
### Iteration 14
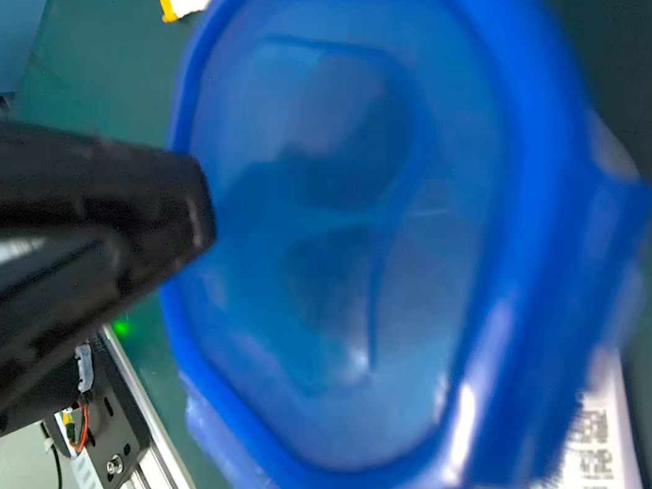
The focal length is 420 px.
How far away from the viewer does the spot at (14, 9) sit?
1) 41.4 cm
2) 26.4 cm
1)
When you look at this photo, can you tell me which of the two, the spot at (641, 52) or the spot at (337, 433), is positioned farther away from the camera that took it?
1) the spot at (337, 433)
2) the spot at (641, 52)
2)
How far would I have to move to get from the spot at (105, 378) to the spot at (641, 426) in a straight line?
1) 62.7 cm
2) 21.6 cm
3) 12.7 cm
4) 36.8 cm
4)

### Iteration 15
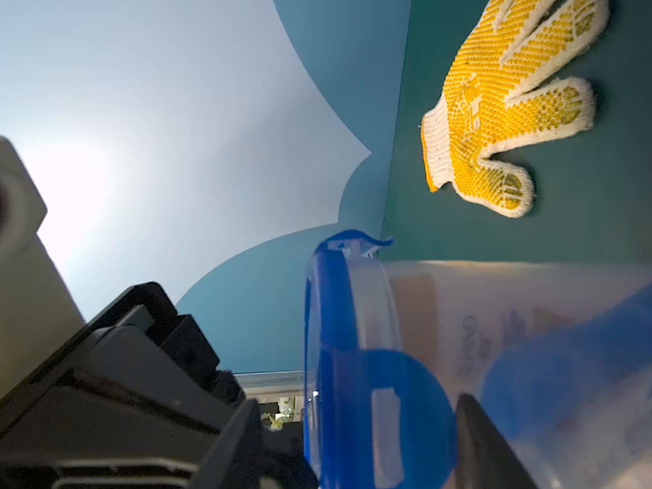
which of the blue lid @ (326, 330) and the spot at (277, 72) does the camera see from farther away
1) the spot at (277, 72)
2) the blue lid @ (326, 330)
1)

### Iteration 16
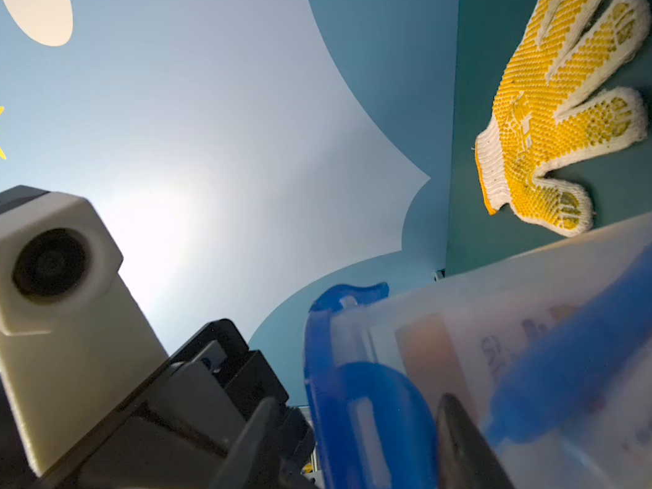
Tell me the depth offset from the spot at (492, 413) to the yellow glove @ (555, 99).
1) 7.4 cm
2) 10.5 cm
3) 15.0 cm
3)
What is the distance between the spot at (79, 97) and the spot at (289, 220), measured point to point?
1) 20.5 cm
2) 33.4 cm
2)

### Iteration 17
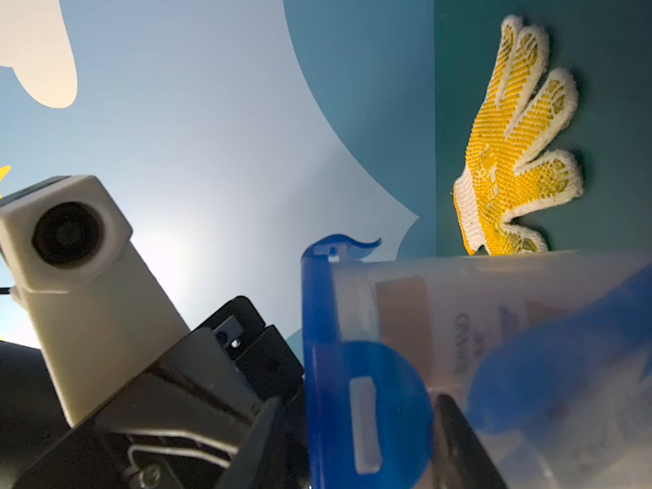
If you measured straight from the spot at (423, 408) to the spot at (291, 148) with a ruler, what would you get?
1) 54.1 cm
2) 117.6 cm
1)
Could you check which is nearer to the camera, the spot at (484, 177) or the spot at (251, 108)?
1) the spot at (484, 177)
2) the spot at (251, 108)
1)
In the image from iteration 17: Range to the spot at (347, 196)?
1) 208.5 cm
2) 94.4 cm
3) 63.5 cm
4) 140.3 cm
3)
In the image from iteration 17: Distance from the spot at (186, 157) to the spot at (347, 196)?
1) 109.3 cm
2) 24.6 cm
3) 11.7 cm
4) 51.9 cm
2)
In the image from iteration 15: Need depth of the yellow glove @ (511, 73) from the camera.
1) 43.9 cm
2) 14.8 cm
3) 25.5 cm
3)
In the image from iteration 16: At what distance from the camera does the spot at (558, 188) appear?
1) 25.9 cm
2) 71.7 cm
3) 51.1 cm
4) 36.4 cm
1)
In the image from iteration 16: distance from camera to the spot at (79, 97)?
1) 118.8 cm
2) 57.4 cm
2)
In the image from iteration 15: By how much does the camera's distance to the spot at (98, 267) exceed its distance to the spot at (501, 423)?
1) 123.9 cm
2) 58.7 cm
2)
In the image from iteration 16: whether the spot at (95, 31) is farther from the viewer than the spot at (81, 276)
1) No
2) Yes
2)
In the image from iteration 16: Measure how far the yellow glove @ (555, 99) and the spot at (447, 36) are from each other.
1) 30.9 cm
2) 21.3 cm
1)
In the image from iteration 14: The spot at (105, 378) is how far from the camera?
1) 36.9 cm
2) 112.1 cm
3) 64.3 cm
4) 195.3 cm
1)
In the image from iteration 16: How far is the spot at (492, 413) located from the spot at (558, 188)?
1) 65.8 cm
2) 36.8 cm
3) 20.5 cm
3)
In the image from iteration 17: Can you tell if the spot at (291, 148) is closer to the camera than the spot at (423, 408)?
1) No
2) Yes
1)
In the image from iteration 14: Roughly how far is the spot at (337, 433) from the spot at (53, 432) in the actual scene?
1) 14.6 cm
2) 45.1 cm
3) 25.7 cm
2)
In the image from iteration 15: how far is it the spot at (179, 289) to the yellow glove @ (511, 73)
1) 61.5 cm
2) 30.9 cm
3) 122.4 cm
1)
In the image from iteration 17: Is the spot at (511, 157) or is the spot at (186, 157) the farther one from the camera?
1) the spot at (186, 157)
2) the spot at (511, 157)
1)
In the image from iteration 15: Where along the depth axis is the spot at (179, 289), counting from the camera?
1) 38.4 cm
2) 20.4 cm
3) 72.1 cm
3)
